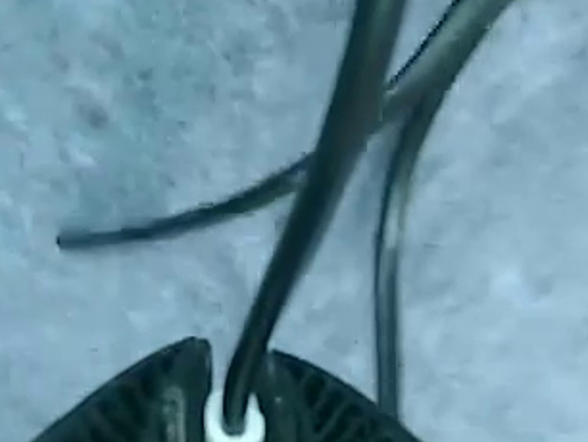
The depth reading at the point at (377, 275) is 18 cm.
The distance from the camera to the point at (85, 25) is 16 cm.
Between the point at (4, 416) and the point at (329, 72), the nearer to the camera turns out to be the point at (329, 72).
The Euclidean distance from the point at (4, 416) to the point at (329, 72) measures 11 cm.
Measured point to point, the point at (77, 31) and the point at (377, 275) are 8 cm apart.
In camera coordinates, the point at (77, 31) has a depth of 16 cm.
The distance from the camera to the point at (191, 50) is 16 cm.
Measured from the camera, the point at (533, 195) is 18 cm away.
